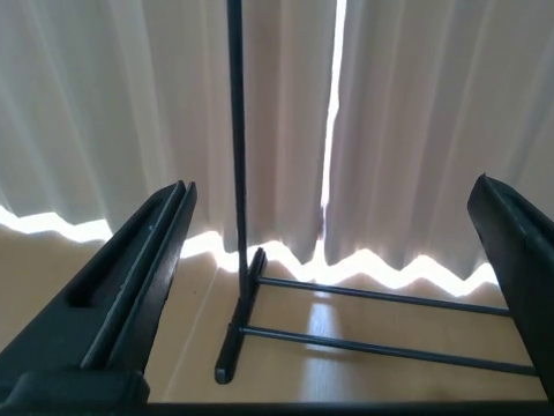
**How far away from the viewer does pixel [219, 287] sit? Roughly is fine.**
approx. 1024 millimetres

**Compute the depth of pixel [46, 250] in camera coordinates. Roughly is fine.**
approx. 1172 millimetres

**How far away does pixel [336, 255] sit from the point where this was shot? Roughly is fine.**
approx. 1040 millimetres

**Between pixel [46, 250] and pixel [336, 255], what's the distance? Roughly is fine.**
approx. 863 millimetres

